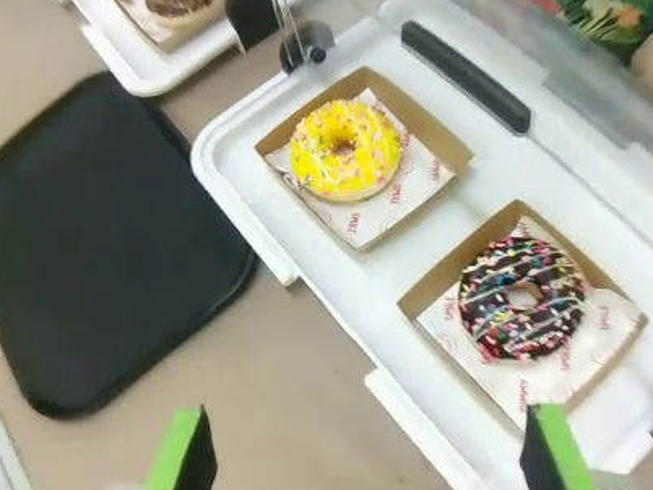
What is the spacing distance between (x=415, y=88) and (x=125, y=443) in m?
0.41

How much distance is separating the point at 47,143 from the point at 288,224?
1.036 ft

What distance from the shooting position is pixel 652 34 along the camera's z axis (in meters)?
0.50

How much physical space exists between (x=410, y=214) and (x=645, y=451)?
0.848 ft

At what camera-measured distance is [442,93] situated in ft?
1.72

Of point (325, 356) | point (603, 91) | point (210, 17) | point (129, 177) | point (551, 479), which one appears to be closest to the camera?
point (551, 479)

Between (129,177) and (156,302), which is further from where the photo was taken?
(129,177)

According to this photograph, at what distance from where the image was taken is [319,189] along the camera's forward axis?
1.544ft

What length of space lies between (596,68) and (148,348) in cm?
40.2

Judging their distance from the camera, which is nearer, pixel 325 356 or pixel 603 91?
pixel 603 91

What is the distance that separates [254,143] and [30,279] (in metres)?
0.26

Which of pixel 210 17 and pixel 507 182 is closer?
pixel 507 182

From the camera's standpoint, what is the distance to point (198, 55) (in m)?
0.57

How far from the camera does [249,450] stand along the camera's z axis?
425 mm

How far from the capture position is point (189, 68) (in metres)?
0.57

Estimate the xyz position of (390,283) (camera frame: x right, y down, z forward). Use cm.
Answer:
(5.0, 3.0, 45.6)

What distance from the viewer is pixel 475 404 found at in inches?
15.93

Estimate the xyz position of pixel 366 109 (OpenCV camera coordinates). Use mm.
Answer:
(33, -114, 485)

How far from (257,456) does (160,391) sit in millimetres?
100

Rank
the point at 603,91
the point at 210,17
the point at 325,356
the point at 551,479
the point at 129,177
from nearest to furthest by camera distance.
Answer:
the point at 551,479
the point at 603,91
the point at 325,356
the point at 129,177
the point at 210,17

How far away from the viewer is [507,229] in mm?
439

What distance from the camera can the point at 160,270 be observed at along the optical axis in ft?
1.65

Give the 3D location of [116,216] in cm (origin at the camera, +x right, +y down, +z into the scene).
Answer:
(-20.1, -2.7, 53.7)
